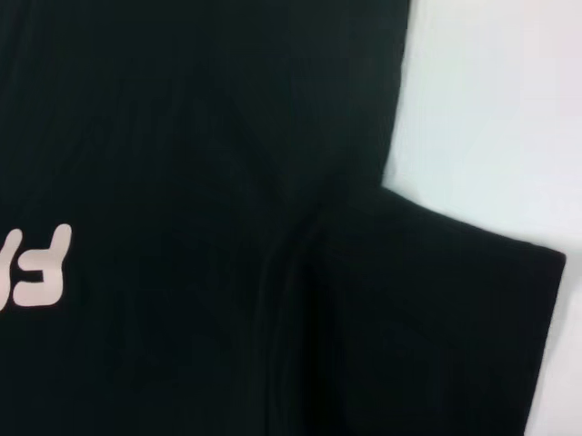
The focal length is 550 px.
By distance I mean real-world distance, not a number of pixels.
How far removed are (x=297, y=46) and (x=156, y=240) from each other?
0.414 feet

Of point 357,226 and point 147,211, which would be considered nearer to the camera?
point 357,226

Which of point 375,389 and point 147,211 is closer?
point 375,389

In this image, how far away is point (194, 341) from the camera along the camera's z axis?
261mm

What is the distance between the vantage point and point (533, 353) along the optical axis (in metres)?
0.207

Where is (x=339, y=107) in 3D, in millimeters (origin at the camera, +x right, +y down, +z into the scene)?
(21, -55, 272)

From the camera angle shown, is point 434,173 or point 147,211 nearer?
point 434,173

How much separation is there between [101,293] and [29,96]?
156 millimetres

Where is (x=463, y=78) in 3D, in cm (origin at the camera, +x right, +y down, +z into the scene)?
(7.6, -6.4, 25.4)

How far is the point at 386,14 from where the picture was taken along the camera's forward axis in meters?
0.280

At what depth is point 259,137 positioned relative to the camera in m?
0.284

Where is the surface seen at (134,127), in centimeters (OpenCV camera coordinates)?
(-9.3, -5.3, 31.8)

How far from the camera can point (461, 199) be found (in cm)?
23.6

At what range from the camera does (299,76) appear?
11.28 inches

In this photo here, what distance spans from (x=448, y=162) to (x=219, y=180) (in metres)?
0.115

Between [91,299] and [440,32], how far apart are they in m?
0.222

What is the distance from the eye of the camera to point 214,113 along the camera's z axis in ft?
0.983

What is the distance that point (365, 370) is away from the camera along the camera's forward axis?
0.228 metres

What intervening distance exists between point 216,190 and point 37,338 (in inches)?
4.95

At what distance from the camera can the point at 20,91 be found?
1.202 feet

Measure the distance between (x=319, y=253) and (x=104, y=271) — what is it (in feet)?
0.397
